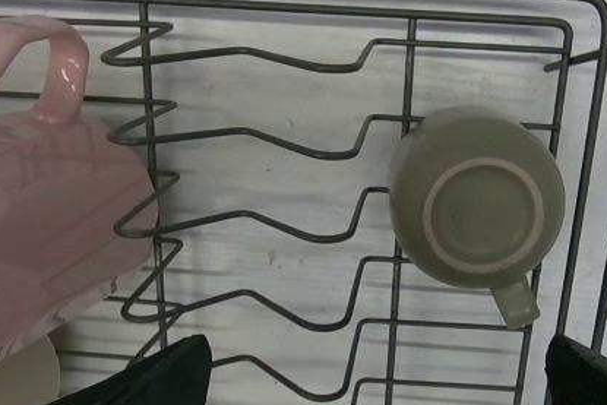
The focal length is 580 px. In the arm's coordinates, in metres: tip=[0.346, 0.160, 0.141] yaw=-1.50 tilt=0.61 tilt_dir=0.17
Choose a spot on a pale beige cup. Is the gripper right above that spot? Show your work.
Pale beige cup: at (476, 183)
Where the gripper would land: (394, 227)
Gap right in the picture ≈ 0.030 m
Gap up in the picture ≈ 0.031 m
Picture right, in the arm's axes = (cos(yaw), sin(yaw)) = (cos(-1.50), sin(-1.50)) = (0.071, -0.997)
Picture up, in the arm's axes = (-sin(yaw), cos(yaw)) = (0.997, 0.071)
Move = gap right × picture right + gap up × picture up = 0.030 × (0.071, -0.997) + 0.031 × (0.997, 0.071) = (0.033, -0.028) m
Target = tip + move = (0.346, 0.160) + (0.033, -0.028) = (0.379, 0.132) m
Length of the move = √(0.033² + (-0.028)²) = 0.043 m
Lined up (within 0.02 m)? 0.043 ≥ 0.02, so no
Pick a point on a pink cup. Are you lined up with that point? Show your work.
Pink cup: at (13, 198)
Where the gripper would land: (394, 227)
Gap right in the picture ≈ -0.111 m
Gap up in the picture ≈ 0.029 m
Picture right, in the arm's axes = (cos(yaw), sin(yaw)) = (cos(-1.50), sin(-1.50)) = (0.071, -0.997)
Picture up, in the arm's axes = (-sin(yaw), cos(yaw)) = (0.997, 0.071)
Move = gap right × picture right + gap up × picture up = -0.111 × (0.071, -0.997) + 0.029 × (0.997, 0.071) = (0.021, 0.113) m
Target = tip + move = (0.346, 0.160) + (0.021, 0.113) = (0.367, 0.273) m
Length of the move = √(0.021² + 0.113²) = 0.115 m
Lined up (within 0.02 m)? 0.115 ≥ 0.02, so no
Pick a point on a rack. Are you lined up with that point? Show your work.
Rack: at (167, 307)
Where the gripper would land: (394, 227)
Gap right in the picture ≈ -0.115 m
Gap up in the picture ≈ -0.044 m
Picture right, in the arm's axes = (cos(yaw), sin(yaw)) = (cos(-1.50), sin(-1.50)) = (0.071, -0.997)
Picture up, in the arm's axes = (-sin(yaw), cos(yaw)) = (0.997, 0.071)
Move = gap right × picture right + gap up × picture up = -0.115 × (0.071, -0.997) + (-0.044) × (0.997, 0.071) = (-0.052, 0.112) m
Target = tip + move = (0.346, 0.160) + (-0.052, 0.112) = (0.294, 0.272) m
Length of the move = √((-0.052)² + 0.112²) = 0.123 m
Lined up (within 0.02 m)? 0.123 ≥ 0.02, so no
